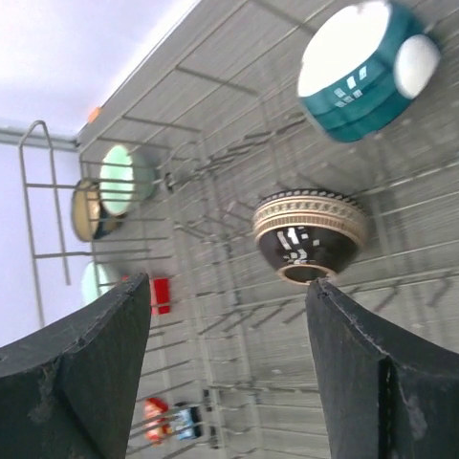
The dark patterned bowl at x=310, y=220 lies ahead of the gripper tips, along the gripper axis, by 0.155 m.
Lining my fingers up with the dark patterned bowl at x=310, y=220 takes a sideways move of 0.067 m to the right.
